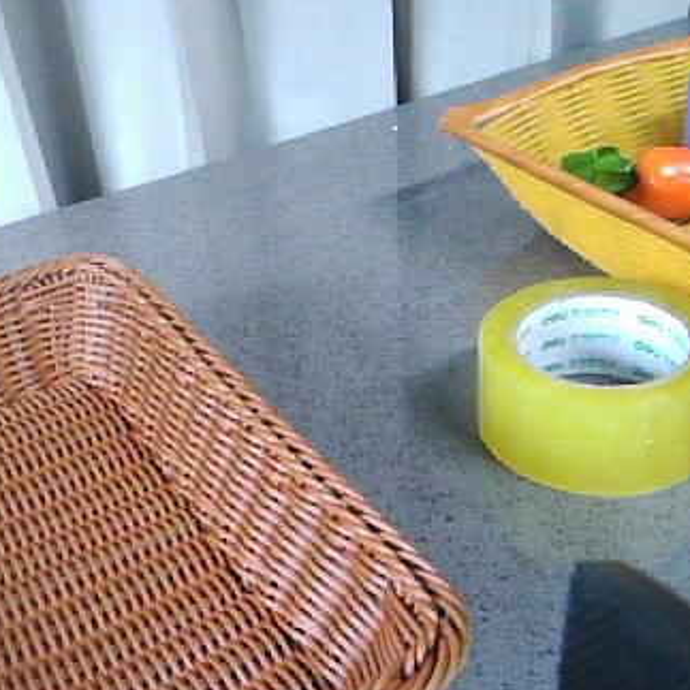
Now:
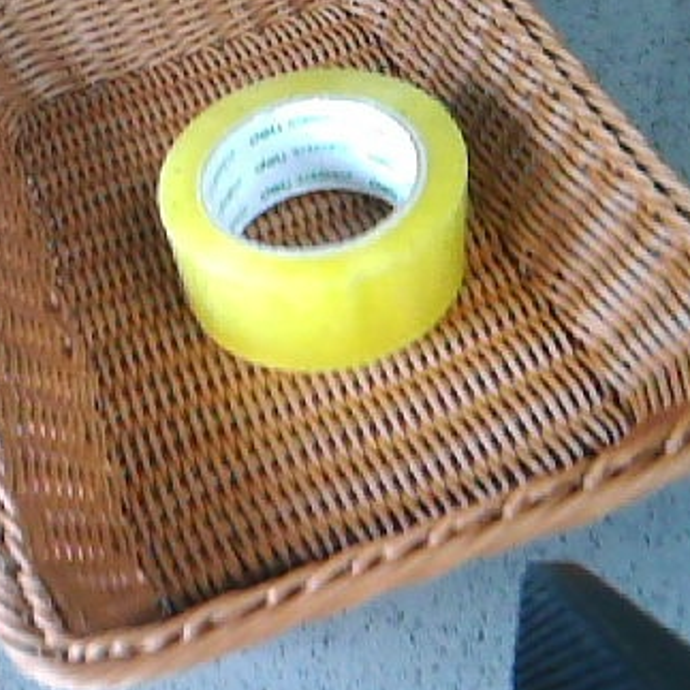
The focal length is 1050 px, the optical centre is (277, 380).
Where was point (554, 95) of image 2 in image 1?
[248, 428]
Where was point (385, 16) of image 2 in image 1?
[119, 384]
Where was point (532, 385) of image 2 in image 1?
[257, 689]
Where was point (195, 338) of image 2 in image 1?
out of view
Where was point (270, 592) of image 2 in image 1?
out of view
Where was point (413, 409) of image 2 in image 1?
out of view
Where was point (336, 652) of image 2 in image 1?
out of view
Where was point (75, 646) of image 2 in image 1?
out of view
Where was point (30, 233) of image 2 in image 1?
out of view
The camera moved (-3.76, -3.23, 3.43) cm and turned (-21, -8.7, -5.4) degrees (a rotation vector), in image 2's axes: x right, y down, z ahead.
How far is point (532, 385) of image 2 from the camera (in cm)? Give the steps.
Match in image 1: (257, 689)
Lens distortion: small
With the camera's turn undone = (257, 689) rotated by (21, 8.7, 5.4) degrees = (406, 300)
Parallax in x = 406 − 532 = -126 px
Pixels from centre = 406 − 277 = 129 px
Depth = (focal length × move right − pixels from centre × move ahead) ÷ parallax = (1050 × (-3.76) − 129 × 3.43) ÷ (-126) = (-3948 − 442.47) ÷ (-126) = -4390.47 ÷ (-126) = 34.8 cm
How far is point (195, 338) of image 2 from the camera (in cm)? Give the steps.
Match in image 1: out of view, so can't triangulate
Depth by eye ≈ 39.2 cm
